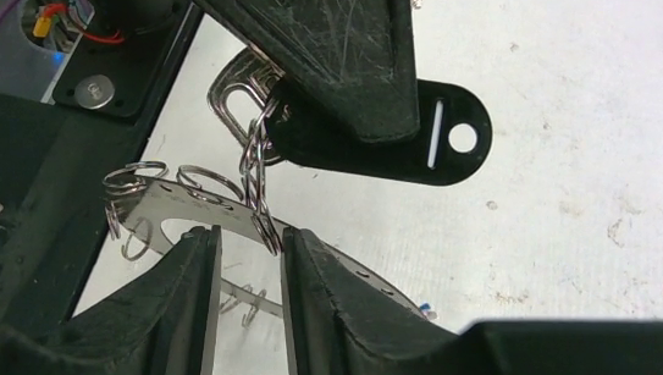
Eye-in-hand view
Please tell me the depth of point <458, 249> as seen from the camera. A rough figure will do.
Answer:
I'd say 35 centimetres.
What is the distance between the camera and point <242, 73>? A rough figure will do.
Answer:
Approximately 11 centimetres.
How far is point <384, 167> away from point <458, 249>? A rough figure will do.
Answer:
Around 25 centimetres, point to point.
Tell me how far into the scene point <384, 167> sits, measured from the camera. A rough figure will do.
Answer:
Somewhere near 11 centimetres.
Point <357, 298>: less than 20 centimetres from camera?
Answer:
yes
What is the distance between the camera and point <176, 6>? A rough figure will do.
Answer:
Estimated at 40 centimetres.
